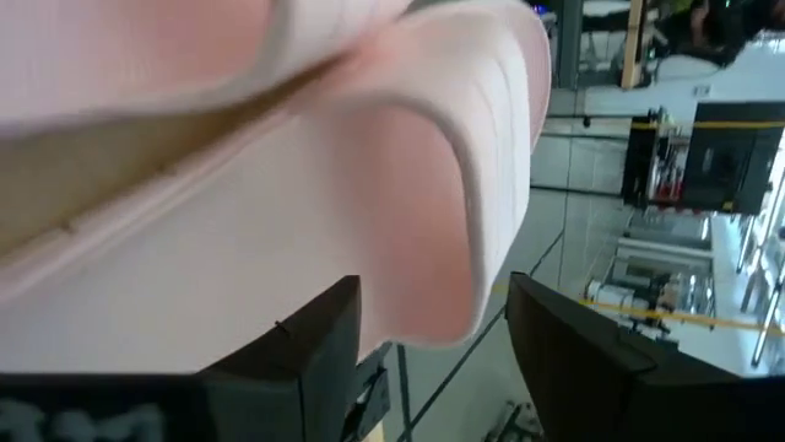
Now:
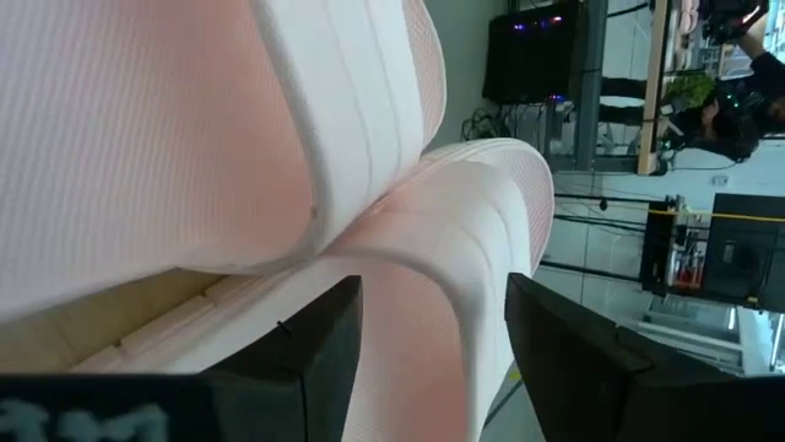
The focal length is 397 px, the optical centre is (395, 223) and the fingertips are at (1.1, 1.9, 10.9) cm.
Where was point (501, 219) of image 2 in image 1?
[501, 70]
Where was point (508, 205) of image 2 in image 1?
[508, 58]
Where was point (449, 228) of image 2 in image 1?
[448, 71]
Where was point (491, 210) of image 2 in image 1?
[491, 59]
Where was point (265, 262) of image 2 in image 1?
[211, 88]
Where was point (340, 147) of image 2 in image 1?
out of view
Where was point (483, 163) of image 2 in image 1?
[481, 14]
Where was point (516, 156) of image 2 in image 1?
[515, 14]
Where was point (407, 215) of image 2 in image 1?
[397, 59]
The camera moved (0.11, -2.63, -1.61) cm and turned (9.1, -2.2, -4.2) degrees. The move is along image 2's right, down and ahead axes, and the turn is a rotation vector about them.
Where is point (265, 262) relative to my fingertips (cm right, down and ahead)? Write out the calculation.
Same point in image 1: (211, 88)
Lens distortion: small
Without the rotation = (211, 88) rotated by (-9.1, 2.2, 4.2) degrees = (244, 145)
Shift in y = 145 - 262 = -117 px
Pixels from centre = 145 - 223 = -78 px
Depth = (focal length * move down - pixels from centre * move ahead) / shift = (397 * (-2.63) - (-78) * (-1.61)) / (-117) = (-1044.11 - 125.58) / (-117) = -1169.69 / (-117) = 10.0 cm
Right of the camera = (x - centre x) * depth / focal length = (265 - 395) * 10.0 / 397 = -3.3 cm
Down from the camera = (y - centre y) * depth / focal length = (262 - 223) * 10.0 / 397 = 1.0 cm
From the fingertips = (right, down, depth) - fingertips = (-3.3, 1.0, 10.0) - (1.1, 1.9, 10.9) = (-4.4, -0.9, -0.9) cm
Would closing now pinch that exact spot? maybe
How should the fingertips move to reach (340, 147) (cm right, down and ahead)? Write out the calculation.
Same point in image 1: out of view, so can't triangulate
Depth by eye ~ 9.2 cm
Right of the camera = (x - centre x) * depth / focal length = (340 - 395) * 9.2 / 397 = -1.3 cm
Down from the camera = (y - centre y) * depth / focal length = (147 - 223) * 9.2 / 397 = -1.8 cm
From the fingertips = (right, down, depth) - fingertips = (-1.3, -1.8, 9.2) - (1.1, 1.9, 10.9) = (-2.4, -3.7, -1.7) cm
Would closing now pinch that exact spot? no
